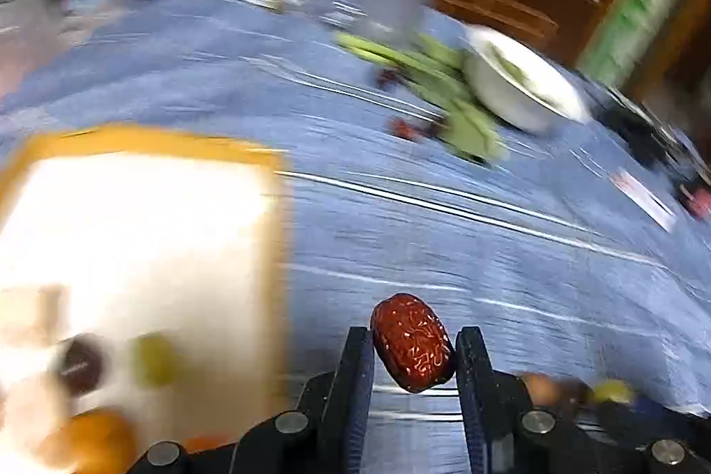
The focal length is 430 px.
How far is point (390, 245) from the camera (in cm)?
28.2
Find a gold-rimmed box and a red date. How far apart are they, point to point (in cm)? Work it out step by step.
Gold-rimmed box: at (277, 204), depth ≈ 22.3 cm
Red date: at (413, 343), depth ≈ 11.6 cm
Difference in the image plane ≈ 8.6 cm
Depth difference = 22.3 - 11.6 = 10.7 cm
Distance = sqrt(difference in the image plane^2 + depth difference^2) = sqrt(8.6^2 + 10.7^2) = 13.7 cm
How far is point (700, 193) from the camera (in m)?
0.47
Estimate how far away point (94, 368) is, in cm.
15.1
